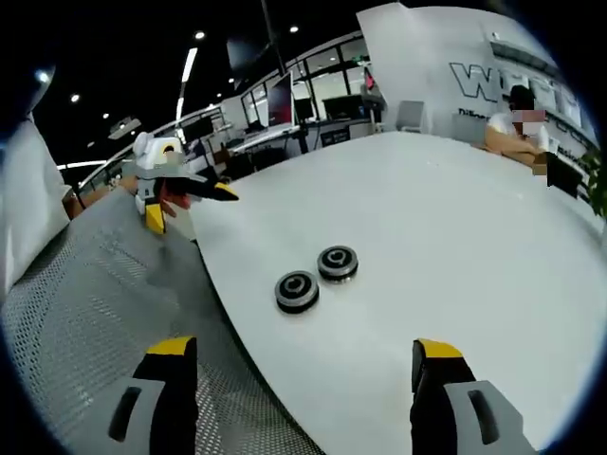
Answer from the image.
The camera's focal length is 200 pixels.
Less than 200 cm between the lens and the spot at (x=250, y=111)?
no
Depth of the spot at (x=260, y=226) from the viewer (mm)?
335
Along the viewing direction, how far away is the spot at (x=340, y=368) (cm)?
13.1
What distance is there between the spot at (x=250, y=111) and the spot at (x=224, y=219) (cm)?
559.4
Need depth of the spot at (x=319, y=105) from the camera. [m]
3.387
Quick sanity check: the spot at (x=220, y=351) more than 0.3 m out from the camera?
no
